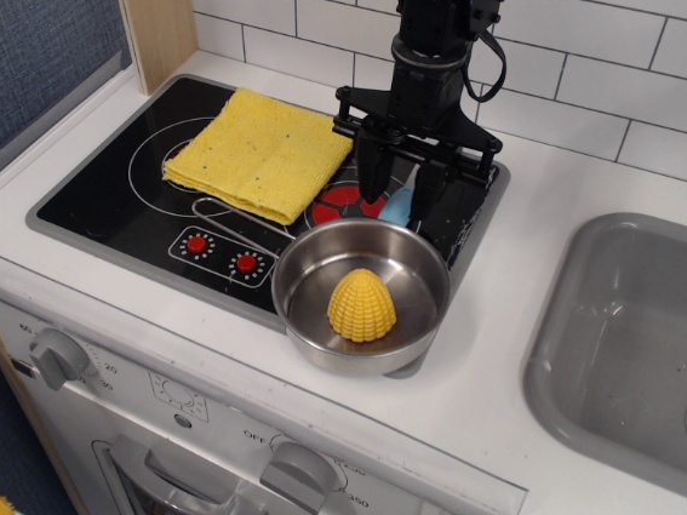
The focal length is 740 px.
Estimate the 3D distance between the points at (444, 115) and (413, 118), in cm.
2.1
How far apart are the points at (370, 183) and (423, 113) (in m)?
0.066
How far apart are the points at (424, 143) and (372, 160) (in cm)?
3.2
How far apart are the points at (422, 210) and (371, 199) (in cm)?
3.5
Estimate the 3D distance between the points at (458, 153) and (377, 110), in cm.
5.3
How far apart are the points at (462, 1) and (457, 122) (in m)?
0.079
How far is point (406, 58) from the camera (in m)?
0.385
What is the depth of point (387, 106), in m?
0.432
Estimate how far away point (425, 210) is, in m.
0.446
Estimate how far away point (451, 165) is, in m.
0.420
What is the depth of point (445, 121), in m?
0.423
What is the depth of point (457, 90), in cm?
42.7
